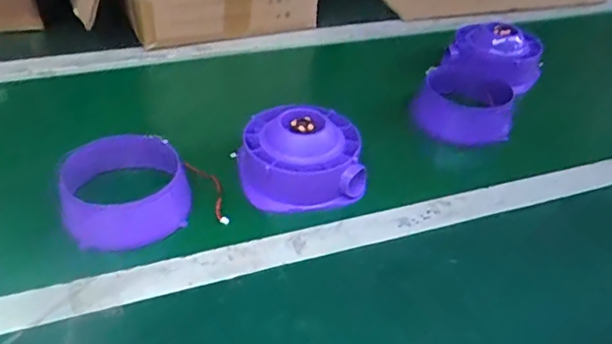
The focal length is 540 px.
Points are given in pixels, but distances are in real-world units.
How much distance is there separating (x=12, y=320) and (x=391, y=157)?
542 millimetres

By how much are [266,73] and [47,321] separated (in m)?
0.565

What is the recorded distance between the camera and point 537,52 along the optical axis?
78.0cm

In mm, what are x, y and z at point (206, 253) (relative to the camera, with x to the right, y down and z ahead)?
(-94, 77, 506)

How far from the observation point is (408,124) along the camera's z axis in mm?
740

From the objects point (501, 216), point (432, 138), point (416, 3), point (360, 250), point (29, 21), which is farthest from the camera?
point (416, 3)

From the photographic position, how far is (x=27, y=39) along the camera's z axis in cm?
85.4

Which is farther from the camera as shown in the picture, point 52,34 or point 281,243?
point 52,34

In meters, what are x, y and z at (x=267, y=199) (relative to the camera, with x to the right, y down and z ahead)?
(-0.042, 0.030, 0.574)

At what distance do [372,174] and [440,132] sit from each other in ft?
0.590

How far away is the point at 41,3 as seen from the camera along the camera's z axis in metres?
0.834

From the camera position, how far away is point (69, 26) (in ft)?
2.806

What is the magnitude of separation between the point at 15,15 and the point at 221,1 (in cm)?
33.6

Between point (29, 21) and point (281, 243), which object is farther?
point (29, 21)

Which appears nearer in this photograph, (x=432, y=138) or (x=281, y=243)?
(x=281, y=243)

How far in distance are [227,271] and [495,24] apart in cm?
56.9

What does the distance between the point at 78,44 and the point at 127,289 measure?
547 millimetres

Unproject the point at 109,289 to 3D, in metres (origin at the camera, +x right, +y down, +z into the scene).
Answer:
(-0.171, 0.102, 0.467)

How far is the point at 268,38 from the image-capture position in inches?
30.79

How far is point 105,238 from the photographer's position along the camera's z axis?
519 millimetres

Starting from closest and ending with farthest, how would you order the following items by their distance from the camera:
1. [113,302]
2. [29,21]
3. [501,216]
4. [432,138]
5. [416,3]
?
1. [113,302]
2. [501,216]
3. [432,138]
4. [29,21]
5. [416,3]

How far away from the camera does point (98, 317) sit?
0.444 metres

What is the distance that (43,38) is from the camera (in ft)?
2.815
